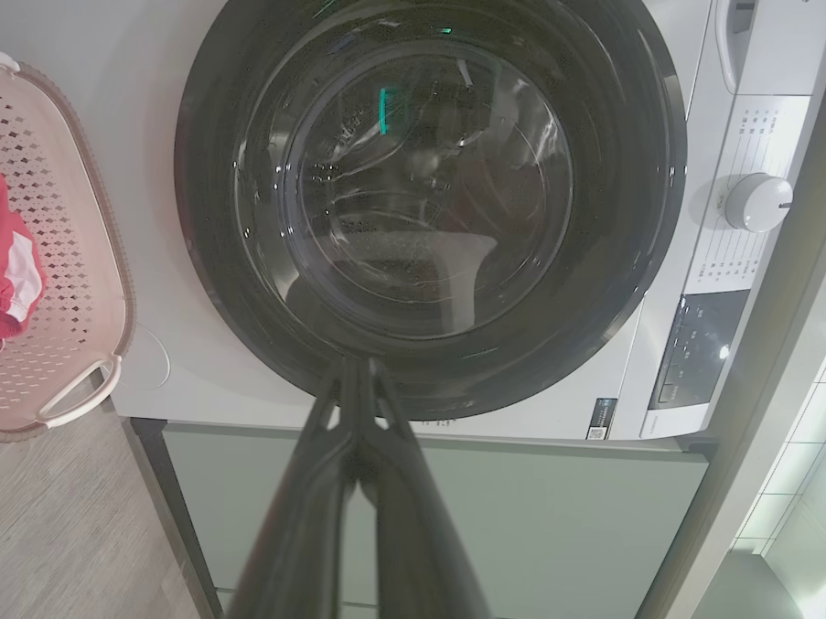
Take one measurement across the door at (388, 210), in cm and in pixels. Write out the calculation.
Physical size ~ 49.3 cm
Opposite edges: (179, 210), (679, 210)
Size in pixels = 679 - 179 = 500 px
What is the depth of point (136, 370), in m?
0.64
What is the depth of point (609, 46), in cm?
36.5
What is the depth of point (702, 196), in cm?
44.5
